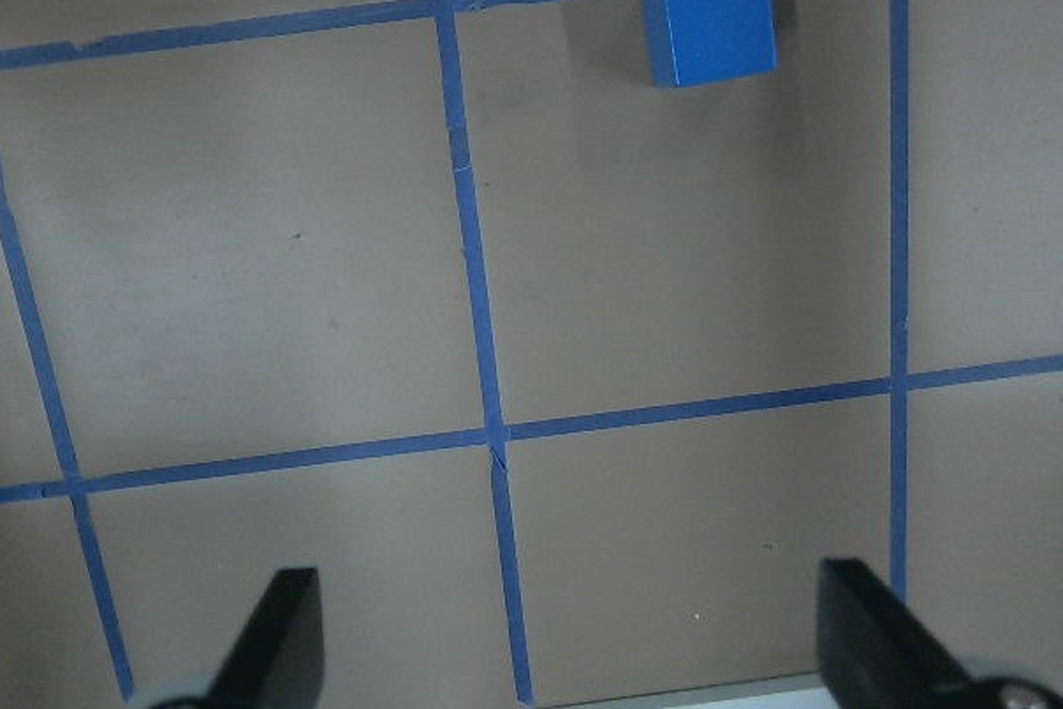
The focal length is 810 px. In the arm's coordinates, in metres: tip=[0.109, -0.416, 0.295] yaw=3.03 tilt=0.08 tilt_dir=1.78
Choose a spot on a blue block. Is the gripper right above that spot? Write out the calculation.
Blue block: at (708, 21)
Going straight down, the gripper lands at: (512, 298)
Gap right in the image ≈ 0.092 m
Gap up in the image ≈ 0.141 m
Image right, in the arm's axes = (cos(yaw), sin(yaw)) = (cos(3.03), sin(3.03)) = (-0.994, 0.111)
Image up, in the arm's axes = (-sin(yaw), cos(yaw)) = (-0.111, -0.994)
Move = gap right × image right + gap up × image up = 0.092 × (-0.994, 0.111) + 0.141 × (-0.111, -0.994) = (-0.107, -0.130) m
Goal = tip + move = (0.109, -0.416) + (-0.107, -0.130) = (0.002, -0.546) m
Length of the move = √((-0.107)² + (-0.130)²) = 0.168 m
Lined up (within 0.02 m)? 0.168 ≥ 0.02, so no
